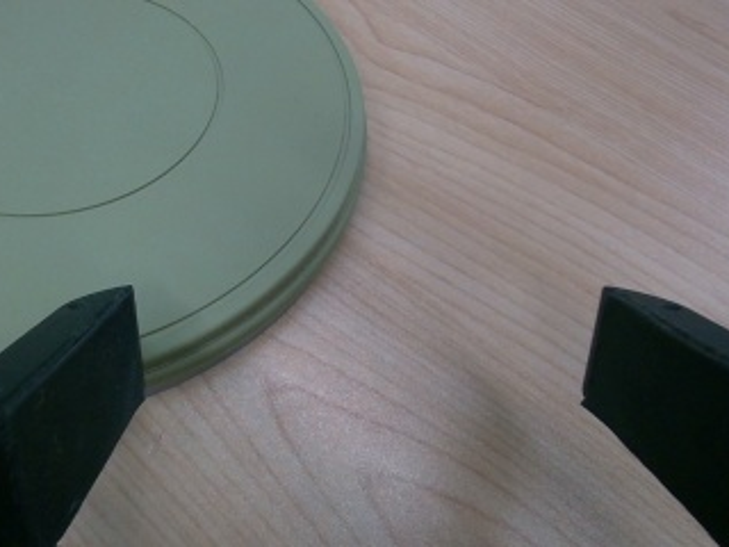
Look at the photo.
Operator: What is the depth value of pixel (604, 267)? Measure in cm. Leave out the unit.
Robot: 15
Operator: Let me know the depth of pixel (71, 133). Measure in cm. Leave out the unit.
Robot: 11
Operator: Can you tell if pixel (559, 422) is more than 5cm away from the camera?
Robot: Yes.
Operator: Depth-wise, which is further back, pixel (529, 85) or pixel (285, 365)?
Robot: pixel (529, 85)
Operator: Is it the case that pixel (372, 115) lies farther from the camera than pixel (190, 477)?
Robot: Yes.
Operator: In three-dimensional space, how far apart are pixel (529, 85) and pixel (604, 267)? Measure in cm. Leave out the unit.
Robot: 7
Operator: Pixel (71, 133) from pixel (372, 115), distance? Measure in cm. Leave out the unit.
Robot: 9
